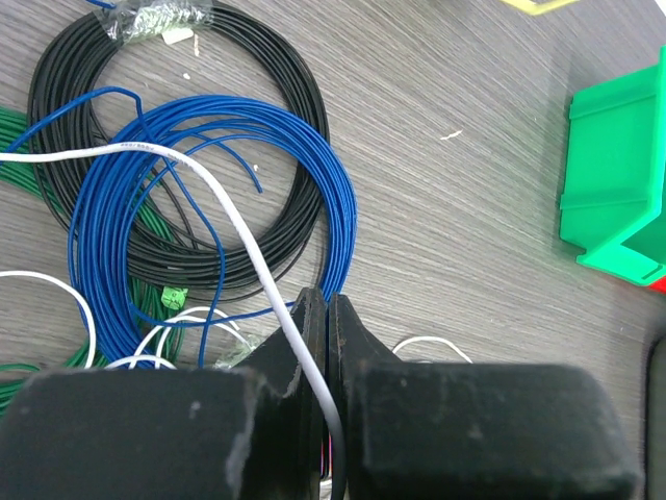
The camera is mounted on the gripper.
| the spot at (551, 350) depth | 36.3 centimetres |
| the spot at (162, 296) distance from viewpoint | 18.2 centimetres |
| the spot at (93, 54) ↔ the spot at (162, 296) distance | 10.7 centimetres |
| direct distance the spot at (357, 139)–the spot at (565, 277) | 25.3 centimetres |
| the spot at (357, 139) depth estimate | 25.7 centimetres |
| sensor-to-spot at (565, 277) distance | 37.8 centimetres |
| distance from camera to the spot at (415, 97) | 28.4 centimetres |
